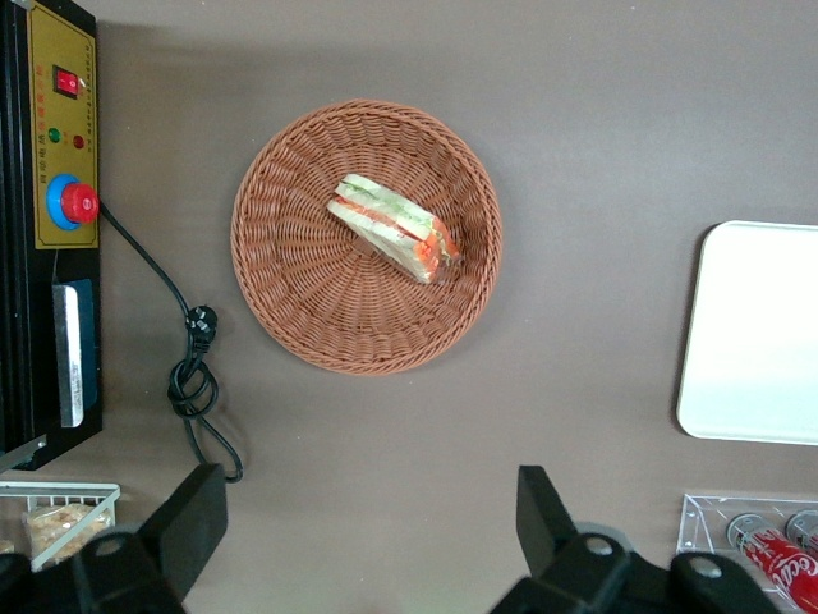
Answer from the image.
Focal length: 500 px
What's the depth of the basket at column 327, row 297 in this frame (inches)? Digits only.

23.1

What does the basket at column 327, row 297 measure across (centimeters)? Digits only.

29.1

